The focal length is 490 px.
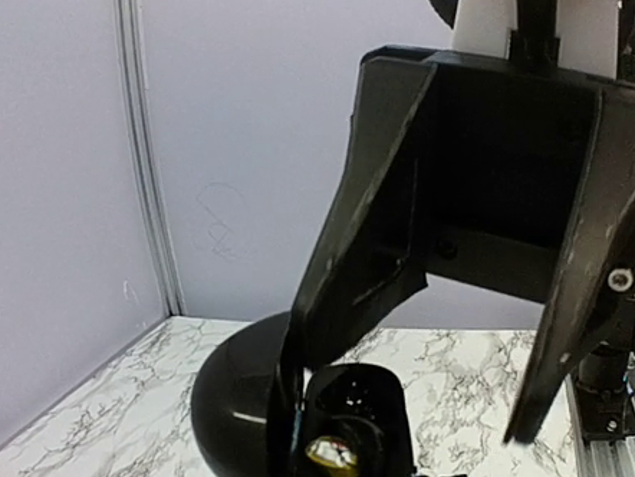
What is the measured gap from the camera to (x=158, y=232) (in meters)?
0.934

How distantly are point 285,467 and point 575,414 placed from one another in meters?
0.536

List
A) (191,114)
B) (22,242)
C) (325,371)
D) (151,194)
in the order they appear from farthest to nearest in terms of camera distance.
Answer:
(151,194), (191,114), (22,242), (325,371)

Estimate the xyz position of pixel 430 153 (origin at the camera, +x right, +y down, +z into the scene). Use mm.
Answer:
(30, -23, 126)

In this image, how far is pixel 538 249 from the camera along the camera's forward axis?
0.126m

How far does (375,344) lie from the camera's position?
724 mm

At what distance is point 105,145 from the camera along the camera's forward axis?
0.817m

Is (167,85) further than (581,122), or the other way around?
(167,85)

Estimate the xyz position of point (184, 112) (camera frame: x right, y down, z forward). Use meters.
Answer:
(-0.246, -0.230, 0.851)

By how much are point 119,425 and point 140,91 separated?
60.3 centimetres

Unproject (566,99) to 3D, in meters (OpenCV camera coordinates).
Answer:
(0.060, -0.034, 0.104)

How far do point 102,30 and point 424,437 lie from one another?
2.771ft

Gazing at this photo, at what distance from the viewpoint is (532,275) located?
130 millimetres

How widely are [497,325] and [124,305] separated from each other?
0.664m

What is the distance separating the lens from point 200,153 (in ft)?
2.834

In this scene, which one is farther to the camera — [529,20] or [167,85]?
[167,85]

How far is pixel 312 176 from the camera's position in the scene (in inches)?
31.48

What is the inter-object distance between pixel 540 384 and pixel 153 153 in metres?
0.928

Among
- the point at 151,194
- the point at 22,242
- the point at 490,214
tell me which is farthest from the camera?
the point at 151,194

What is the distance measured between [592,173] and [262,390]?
74mm

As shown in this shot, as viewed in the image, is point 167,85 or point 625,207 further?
point 167,85

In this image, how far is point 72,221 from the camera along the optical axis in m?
0.745

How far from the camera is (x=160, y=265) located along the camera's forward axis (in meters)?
0.947
